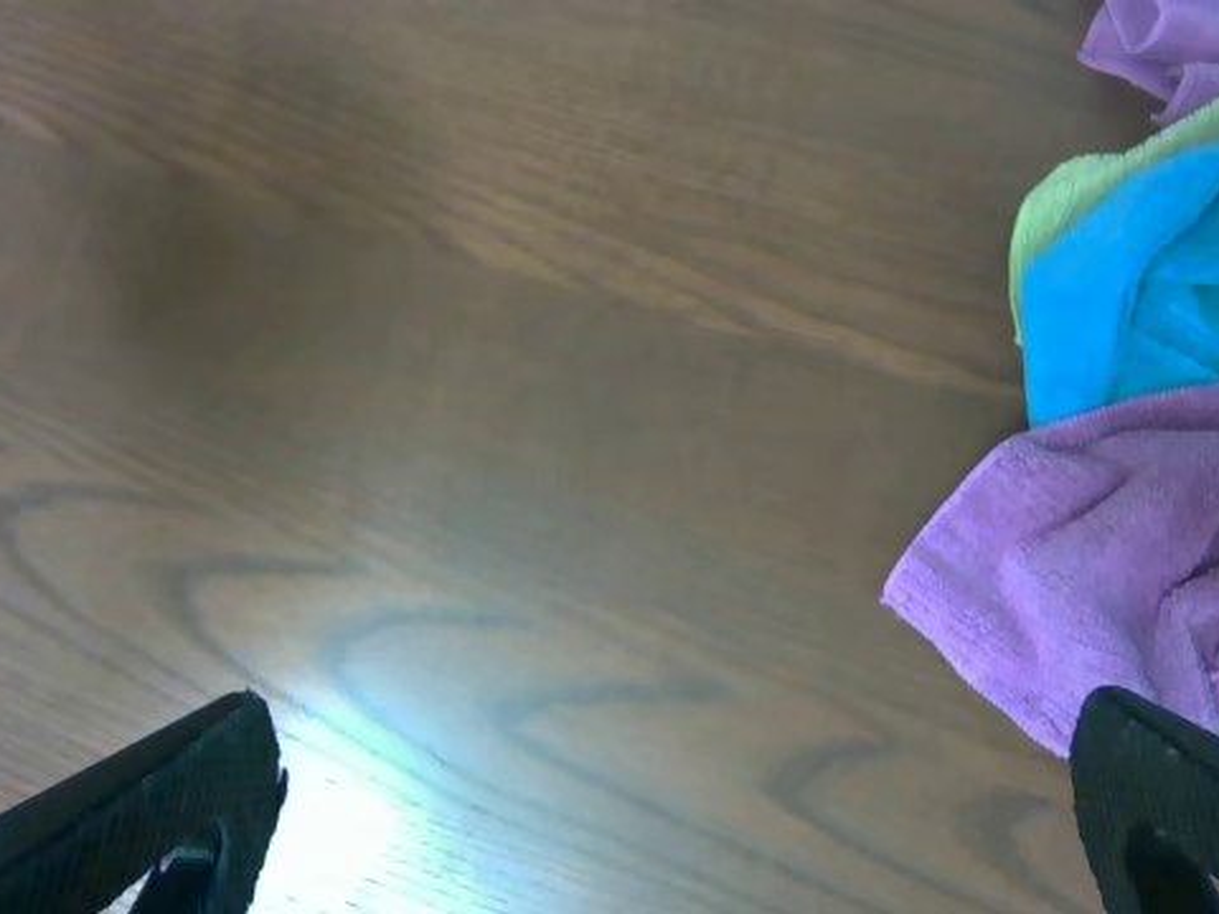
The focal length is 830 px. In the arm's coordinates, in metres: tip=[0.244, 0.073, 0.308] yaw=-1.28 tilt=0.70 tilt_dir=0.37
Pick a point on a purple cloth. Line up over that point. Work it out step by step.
Purple cloth: at (1154, 529)
Spot straight below the gripper: (705, 698)
Offset right in the picture ~ 0.194 m
Offset up in the picture ~ 0.071 m
Picture right, in the arm's axes = (cos(yaw), sin(yaw)) = (cos(-1.28), sin(-1.28)) = (0.287, -0.958)
Picture up, in the arm's axes = (-sin(yaw), cos(yaw)) = (0.958, 0.287)
Move = offset right * picture right + offset up * picture up = 0.194 * (0.287, -0.958) + 0.071 * (0.958, 0.287) = (0.124, -0.165) m
New position = tip + move = (0.244, 0.073) + (0.124, -0.165) = (0.368, -0.092) m
Distance to move = sqrt(0.124**2 + (-0.165)**2) = 0.206 m
Already lined up (within 0.02 m)? 0.206 >= 0.02, so no
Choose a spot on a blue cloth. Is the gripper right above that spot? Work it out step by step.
Blue cloth: at (1154, 318)
Spot straight below the gripper: (705, 698)
Offset right in the picture ~ 0.213 m
Offset up in the picture ~ 0.173 m
Picture right, in the arm's axes = (cos(yaw), sin(yaw)) = (cos(-1.28), sin(-1.28)) = (0.287, -0.958)
Picture up, in the arm's axes = (-sin(yaw), cos(yaw)) = (0.958, 0.287)
Move = offset right * picture right + offset up * picture up = 0.213 * (0.287, -0.958) + 0.173 * (0.958, 0.287) = (0.227, -0.154) m
New position = tip + move = (0.244, 0.073) + (0.227, -0.154) = (0.471, -0.081) m
Distance to move = sqrt(0.227**2 + (-0.154)**2) = 0.274 m
Lined up (within 0.02 m)? 0.274 >= 0.02, so no
